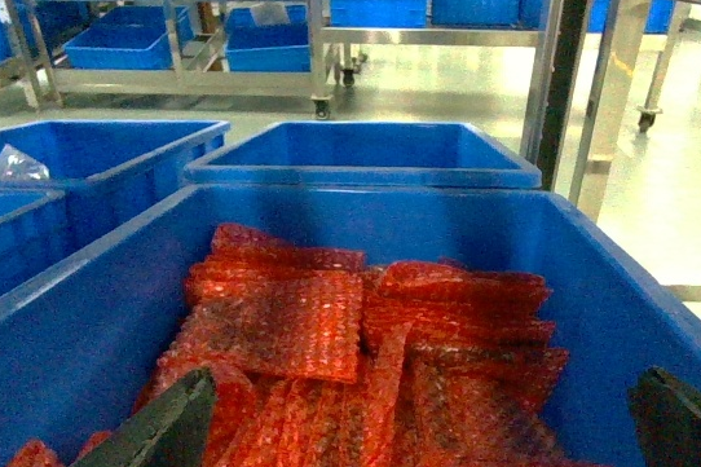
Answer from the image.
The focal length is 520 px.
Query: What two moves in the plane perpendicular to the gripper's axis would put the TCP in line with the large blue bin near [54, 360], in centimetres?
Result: The sideways and vertical offset from the gripper's axis to the large blue bin near [54, 360] is 18.5 cm left and 11.6 cm down.
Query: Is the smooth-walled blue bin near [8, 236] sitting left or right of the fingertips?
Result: The answer is left.
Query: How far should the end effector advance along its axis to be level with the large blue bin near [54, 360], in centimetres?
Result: Close to 14.0 cm.
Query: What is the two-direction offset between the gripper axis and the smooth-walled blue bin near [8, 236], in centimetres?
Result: The gripper should go 30.4 cm left and 11.5 cm down.
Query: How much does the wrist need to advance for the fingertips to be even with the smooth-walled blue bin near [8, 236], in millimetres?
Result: It's 288 mm.
